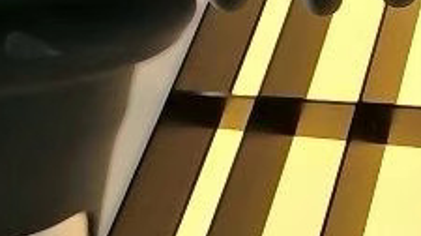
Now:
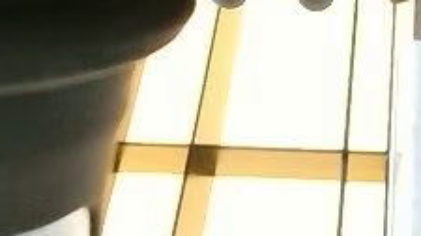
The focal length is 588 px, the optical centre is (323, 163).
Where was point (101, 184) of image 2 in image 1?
on the gripper
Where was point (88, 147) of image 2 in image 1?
on the gripper
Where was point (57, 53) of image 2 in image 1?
on the gripper
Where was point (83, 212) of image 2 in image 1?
on the gripper
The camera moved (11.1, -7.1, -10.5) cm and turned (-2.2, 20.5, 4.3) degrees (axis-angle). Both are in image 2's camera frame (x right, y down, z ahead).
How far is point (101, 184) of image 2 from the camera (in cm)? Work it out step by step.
Match in image 1: it moves with the camera, so can't triangulate
Estimated depth ≈ 7.3 cm
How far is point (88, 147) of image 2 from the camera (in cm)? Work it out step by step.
Match in image 1: it moves with the camera, so can't triangulate
Estimated depth ≈ 6.8 cm
